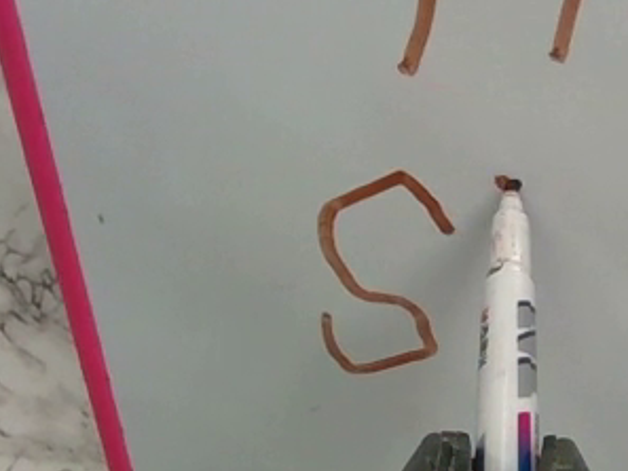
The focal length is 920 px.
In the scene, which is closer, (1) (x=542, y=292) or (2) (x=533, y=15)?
(2) (x=533, y=15)

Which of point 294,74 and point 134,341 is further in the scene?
point 134,341

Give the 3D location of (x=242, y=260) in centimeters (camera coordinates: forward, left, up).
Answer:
(21.9, 1.5, -0.6)

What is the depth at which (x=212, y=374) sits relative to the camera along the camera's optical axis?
0.234 metres

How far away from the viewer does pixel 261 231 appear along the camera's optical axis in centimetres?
21.5

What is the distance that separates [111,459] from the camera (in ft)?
0.818

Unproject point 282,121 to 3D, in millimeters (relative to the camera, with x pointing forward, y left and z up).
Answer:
(203, 5, 23)

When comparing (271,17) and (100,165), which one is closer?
(271,17)

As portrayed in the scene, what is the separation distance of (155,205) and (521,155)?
0.264 ft

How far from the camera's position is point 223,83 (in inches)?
7.90

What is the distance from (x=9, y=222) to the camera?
36.4cm

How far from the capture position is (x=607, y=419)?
225mm

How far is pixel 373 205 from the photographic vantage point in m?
0.209

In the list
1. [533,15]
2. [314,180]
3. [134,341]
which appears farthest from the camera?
[134,341]

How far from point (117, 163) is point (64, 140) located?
0.43 inches

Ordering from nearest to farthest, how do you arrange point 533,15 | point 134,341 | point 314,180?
point 533,15
point 314,180
point 134,341

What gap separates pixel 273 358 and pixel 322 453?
0.031 meters

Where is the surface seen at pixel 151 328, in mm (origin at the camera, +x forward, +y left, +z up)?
(231, 37, -23)

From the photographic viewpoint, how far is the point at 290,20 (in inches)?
7.59

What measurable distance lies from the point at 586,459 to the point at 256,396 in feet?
0.285

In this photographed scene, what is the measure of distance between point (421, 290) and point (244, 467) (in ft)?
0.232

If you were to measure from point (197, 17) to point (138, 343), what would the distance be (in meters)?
0.080

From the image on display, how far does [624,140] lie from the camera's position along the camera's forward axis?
19.3 cm
